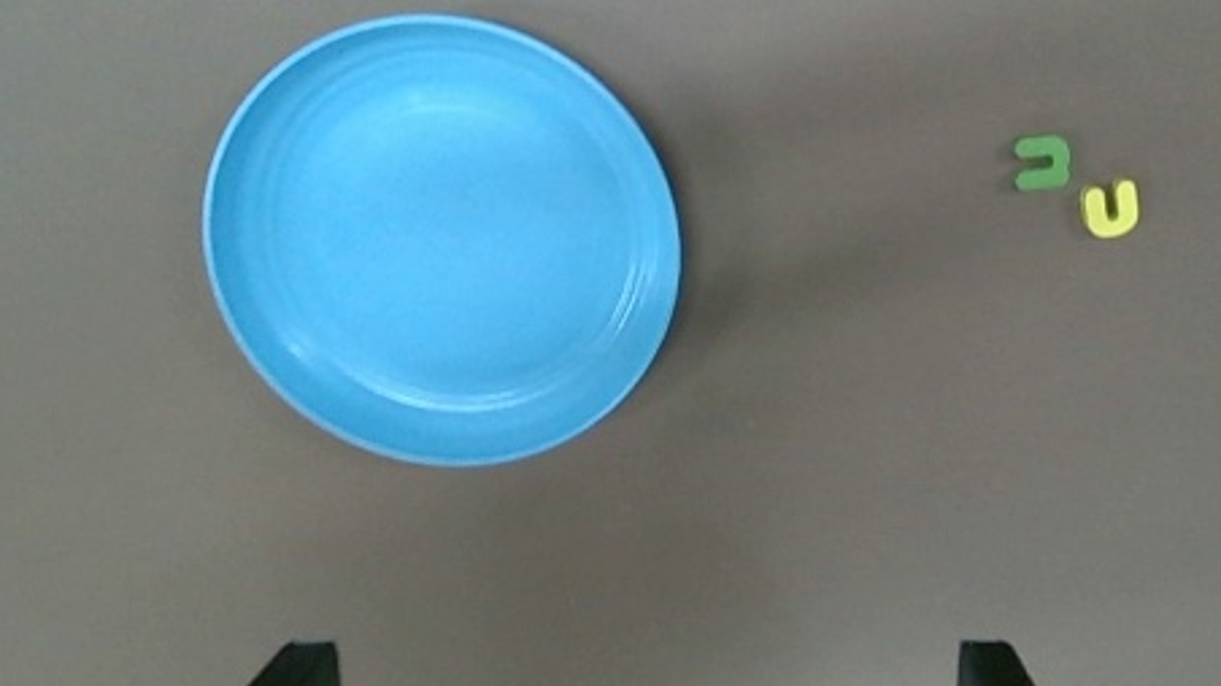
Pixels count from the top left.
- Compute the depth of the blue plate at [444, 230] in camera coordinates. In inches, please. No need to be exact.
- Depth: 18 inches.
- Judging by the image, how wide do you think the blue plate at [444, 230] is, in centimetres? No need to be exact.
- Roughly 20 centimetres.
